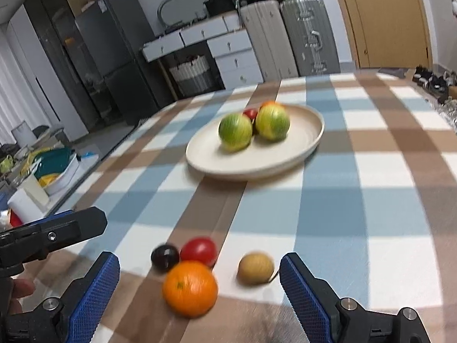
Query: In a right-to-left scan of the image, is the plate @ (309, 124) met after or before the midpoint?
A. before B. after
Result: A
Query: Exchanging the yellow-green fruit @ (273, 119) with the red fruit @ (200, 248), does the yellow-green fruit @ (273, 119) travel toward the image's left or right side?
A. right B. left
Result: B
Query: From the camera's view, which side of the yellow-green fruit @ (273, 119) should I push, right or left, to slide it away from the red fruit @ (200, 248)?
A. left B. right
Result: A
